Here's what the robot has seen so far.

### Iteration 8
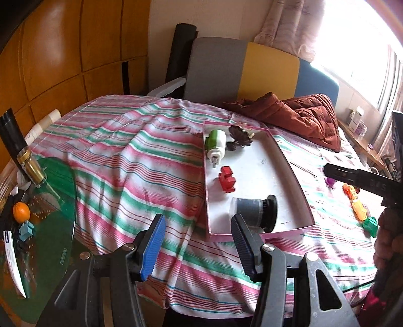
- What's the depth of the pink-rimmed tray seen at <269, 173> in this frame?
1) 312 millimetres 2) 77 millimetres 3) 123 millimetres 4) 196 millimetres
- 1
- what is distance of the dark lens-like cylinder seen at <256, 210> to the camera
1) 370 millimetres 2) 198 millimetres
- 2
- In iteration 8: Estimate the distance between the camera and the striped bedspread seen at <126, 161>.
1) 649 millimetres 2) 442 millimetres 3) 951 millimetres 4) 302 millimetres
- 4

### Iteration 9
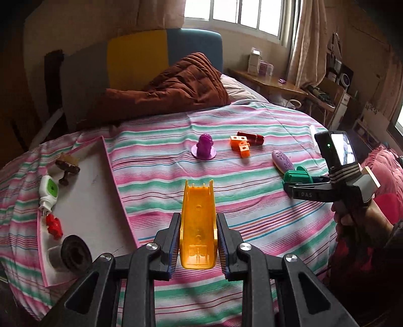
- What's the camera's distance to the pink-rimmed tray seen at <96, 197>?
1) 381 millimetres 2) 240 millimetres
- 2
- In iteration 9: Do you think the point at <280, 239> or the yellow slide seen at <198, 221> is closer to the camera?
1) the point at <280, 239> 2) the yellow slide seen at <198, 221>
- 2
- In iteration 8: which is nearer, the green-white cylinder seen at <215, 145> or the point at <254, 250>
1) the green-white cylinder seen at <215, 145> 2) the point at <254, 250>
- 2
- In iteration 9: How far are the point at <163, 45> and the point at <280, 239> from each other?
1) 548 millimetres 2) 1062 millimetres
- 2
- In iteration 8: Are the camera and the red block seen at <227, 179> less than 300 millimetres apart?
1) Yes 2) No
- 1
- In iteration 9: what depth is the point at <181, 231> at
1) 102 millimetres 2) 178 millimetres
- 1
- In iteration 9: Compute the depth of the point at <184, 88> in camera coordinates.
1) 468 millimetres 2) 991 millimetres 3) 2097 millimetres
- 1
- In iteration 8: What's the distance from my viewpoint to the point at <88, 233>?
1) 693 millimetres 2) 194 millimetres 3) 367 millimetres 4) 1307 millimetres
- 2
